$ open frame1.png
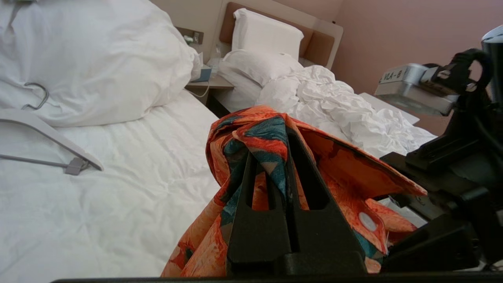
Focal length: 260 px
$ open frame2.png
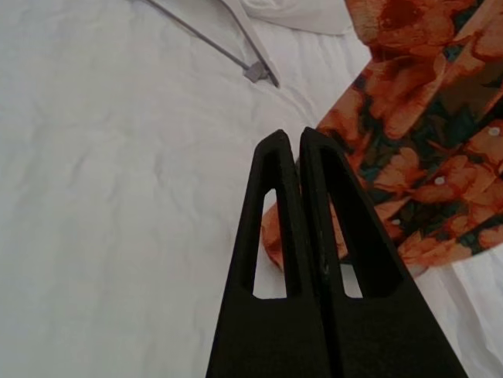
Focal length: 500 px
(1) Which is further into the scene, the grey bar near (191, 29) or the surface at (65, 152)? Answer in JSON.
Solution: {"answer": "grey bar near (191, 29)"}
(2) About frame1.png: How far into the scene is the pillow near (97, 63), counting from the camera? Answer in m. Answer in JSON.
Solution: {"answer_m": 0.78}
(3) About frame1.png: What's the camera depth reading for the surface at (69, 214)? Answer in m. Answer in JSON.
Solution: {"answer_m": 0.52}
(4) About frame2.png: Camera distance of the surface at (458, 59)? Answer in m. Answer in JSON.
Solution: {"answer_m": 0.43}
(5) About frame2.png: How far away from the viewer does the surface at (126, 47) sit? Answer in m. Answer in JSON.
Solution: {"answer_m": 0.96}
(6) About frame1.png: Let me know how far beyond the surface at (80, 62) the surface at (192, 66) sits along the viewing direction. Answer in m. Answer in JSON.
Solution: {"answer_m": 0.40}
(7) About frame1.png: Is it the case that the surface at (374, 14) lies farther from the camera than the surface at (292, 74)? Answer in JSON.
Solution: {"answer": true}
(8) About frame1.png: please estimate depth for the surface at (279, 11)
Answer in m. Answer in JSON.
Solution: {"answer_m": 2.08}
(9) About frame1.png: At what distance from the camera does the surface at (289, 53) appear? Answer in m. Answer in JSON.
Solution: {"answer_m": 2.07}
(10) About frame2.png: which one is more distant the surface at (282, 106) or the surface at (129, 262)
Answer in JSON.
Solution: {"answer": "surface at (282, 106)"}
